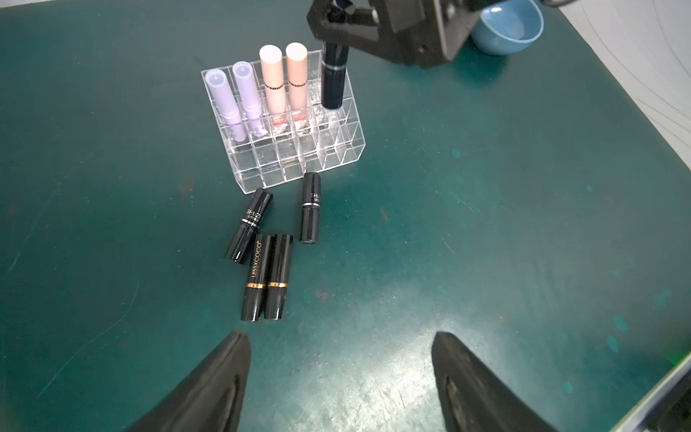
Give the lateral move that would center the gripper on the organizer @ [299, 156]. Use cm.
left by 4.9 centimetres
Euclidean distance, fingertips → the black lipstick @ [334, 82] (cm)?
roughly 15.6 centimetres
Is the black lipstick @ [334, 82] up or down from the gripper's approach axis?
up
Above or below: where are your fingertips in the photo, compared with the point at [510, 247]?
below
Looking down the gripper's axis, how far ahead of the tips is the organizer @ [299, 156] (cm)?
roughly 21.9 centimetres
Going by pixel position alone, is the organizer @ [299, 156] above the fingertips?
yes
